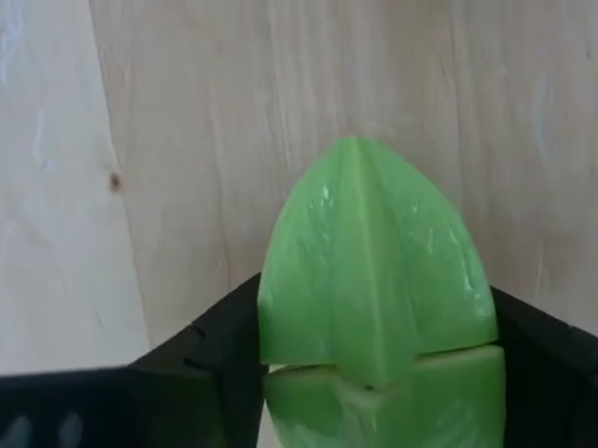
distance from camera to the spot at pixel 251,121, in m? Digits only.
0.110
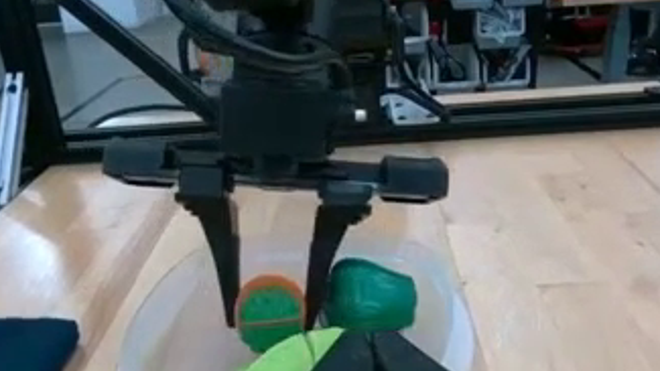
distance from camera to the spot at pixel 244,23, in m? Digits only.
0.323
